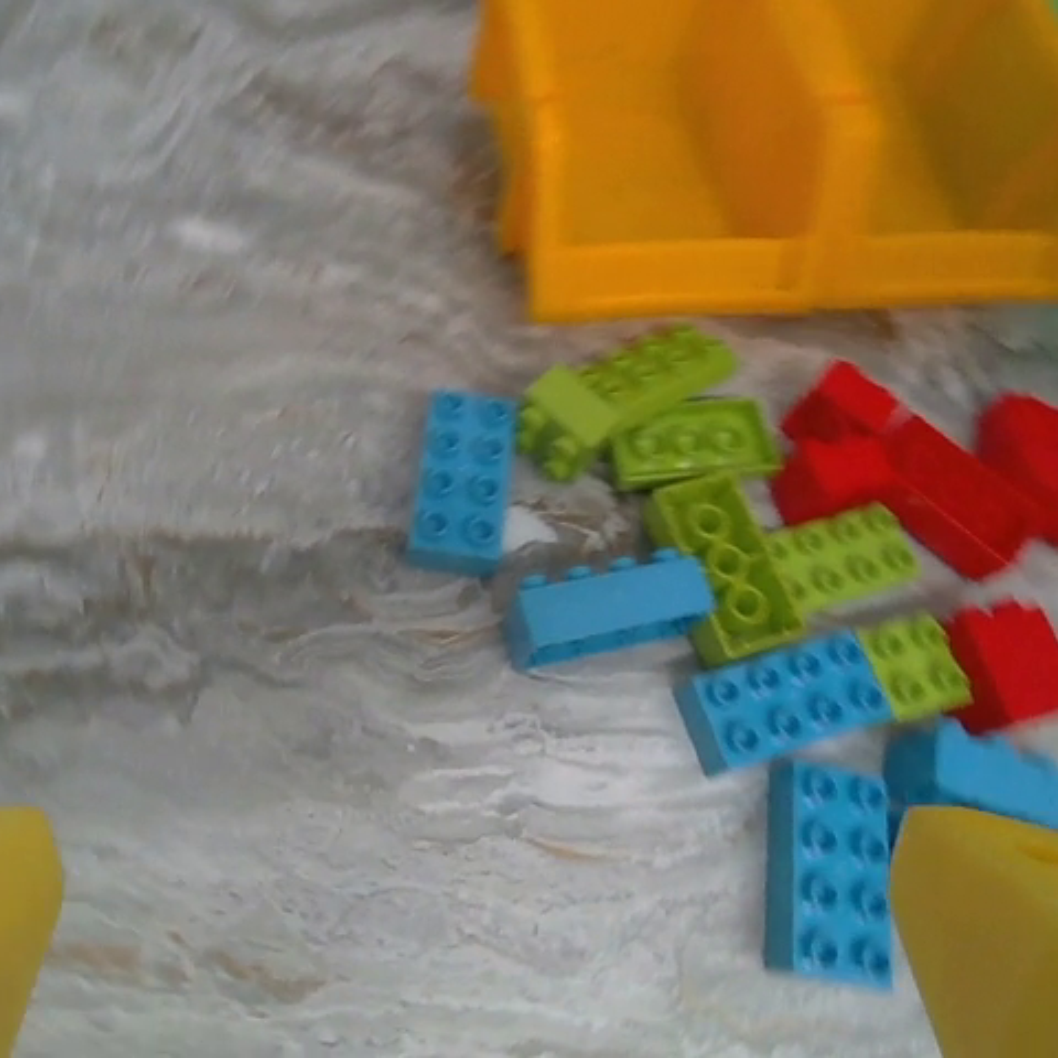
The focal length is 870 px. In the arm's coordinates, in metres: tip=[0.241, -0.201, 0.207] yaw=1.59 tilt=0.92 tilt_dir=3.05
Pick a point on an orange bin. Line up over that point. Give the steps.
Orange bin: at (682, 153)
Going straight down, the gripper lands at: (385, 922)
Error right in the picture ≈ 0.126 m
Error up in the picture ≈ 0.331 m
Picture right, in the arm's axes = (cos(yaw), sin(yaw)) = (cos(1.59), sin(1.59)) = (-0.019, 1.000)
Picture up, in the arm's axes = (-sin(yaw), cos(yaw)) = (-1.000, -0.019)
Move = error right · picture right + error up · picture up = 0.126 · (-0.019, 1.000) + 0.331 · (-1.000, -0.019) = (-0.333, 0.120) m
Goal = tip + move = (0.241, -0.201) + (-0.333, 0.120) = (-0.092, -0.081) m
Length of the move = √((-0.333)² + 0.120²) = 0.354 m
Already lined up (within 0.02 m)? 0.354 ≥ 0.02, so no
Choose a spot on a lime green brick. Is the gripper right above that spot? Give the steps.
Lime green brick: at (922, 677)
Going straight down, the gripper lands at: (385, 922)
Error right in the picture ≈ 0.182 m
Error up in the picture ≈ 0.077 m
Picture right, in the arm's axes = (cos(yaw), sin(yaw)) = (cos(1.59), sin(1.59)) = (-0.019, 1.000)
Picture up, in the arm's axes = (-sin(yaw), cos(yaw)) = (-1.000, -0.019)
Move = error right · picture right + error up · picture up = 0.182 · (-0.019, 1.000) + 0.077 · (-1.000, -0.019) = (-0.080, 0.181) m
Goal = tip + move = (0.241, -0.201) + (-0.080, 0.181) = (0.161, -0.020) m
Length of the move = √((-0.080)² + 0.181²) = 0.198 m
Lined up (within 0.02 m)? 0.198 ≥ 0.02, so no
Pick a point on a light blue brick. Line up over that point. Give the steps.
Light blue brick: at (466, 457)
Going straight down, the gripper lands at: (385, 922)
Error right in the picture ≈ 0.022 m
Error up in the picture ≈ 0.151 m
Picture right, in the arm's axes = (cos(yaw), sin(yaw)) = (cos(1.59), sin(1.59)) = (-0.019, 1.000)
Picture up, in the arm's axes = (-sin(yaw), cos(yaw)) = (-1.000, -0.019)
Move = error right · picture right + error up · picture up = 0.022 · (-0.019, 1.000) + 0.151 · (-1.000, -0.019) = (-0.151, 0.019) m
Goal = tip + move = (0.241, -0.201) + (-0.151, 0.019) = (0.090, -0.182) m
Length of the move = √((-0.151)² + 0.019²) = 0.152 m
Already lined up (within 0.02 m)? 0.152 ≥ 0.02, so no
